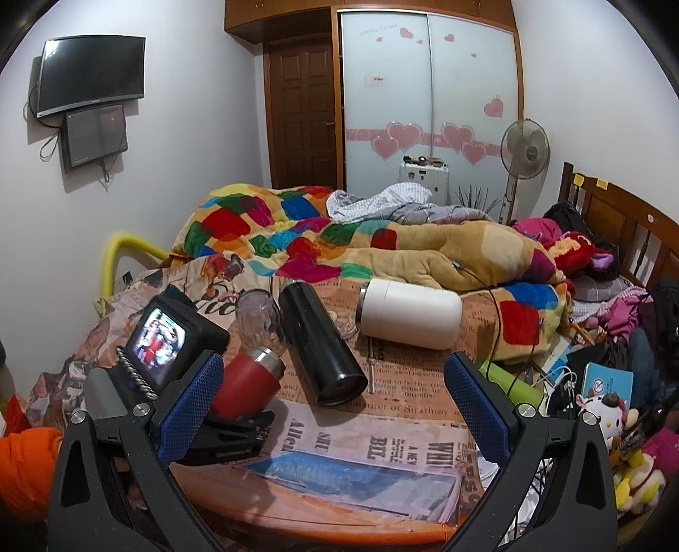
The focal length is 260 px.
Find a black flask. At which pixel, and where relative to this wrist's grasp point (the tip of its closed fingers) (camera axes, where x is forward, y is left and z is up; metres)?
(318,344), offset (0.168, 0.015, -0.037)

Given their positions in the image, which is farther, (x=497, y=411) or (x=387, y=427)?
(x=387, y=427)

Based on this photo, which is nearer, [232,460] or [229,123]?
[232,460]

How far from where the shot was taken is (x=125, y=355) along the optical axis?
0.148 m

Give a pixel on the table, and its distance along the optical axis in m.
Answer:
(382, 408), 0.281 m

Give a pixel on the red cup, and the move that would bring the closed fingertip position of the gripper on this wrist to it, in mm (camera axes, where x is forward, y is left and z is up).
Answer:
(251, 382), offset (104, 79, -63)

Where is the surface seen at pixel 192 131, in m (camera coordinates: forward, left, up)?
(1.518, 1.032, 1.105)

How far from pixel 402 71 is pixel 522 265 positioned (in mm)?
1832

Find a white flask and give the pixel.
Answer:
(410,314)

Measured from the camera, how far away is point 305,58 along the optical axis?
1.990 m

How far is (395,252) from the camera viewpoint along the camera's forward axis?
707 millimetres

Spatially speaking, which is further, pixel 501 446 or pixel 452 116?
pixel 452 116

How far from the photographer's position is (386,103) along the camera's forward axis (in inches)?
65.95

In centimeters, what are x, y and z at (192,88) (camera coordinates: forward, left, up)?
(136.6, 104.0, 143.9)

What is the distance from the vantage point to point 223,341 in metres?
0.156

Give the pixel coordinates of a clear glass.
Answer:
[255, 319]

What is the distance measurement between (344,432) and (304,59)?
9.966 feet

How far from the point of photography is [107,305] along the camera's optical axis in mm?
555

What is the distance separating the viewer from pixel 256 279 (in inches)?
25.27

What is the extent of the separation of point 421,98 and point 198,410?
7.288 feet

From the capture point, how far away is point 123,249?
3.656 ft

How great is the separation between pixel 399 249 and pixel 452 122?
1608 mm
